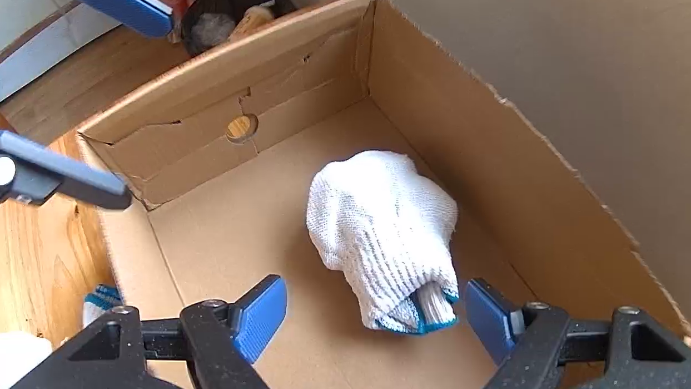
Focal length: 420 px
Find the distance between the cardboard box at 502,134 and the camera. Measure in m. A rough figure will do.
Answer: It's 0.24 metres away.
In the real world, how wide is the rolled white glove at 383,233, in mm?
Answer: Somewhere near 86 millimetres.
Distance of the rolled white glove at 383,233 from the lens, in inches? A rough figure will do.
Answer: Approximately 9 inches.
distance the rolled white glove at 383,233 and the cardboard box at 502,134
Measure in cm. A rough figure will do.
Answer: Best guess: 9 centimetres.
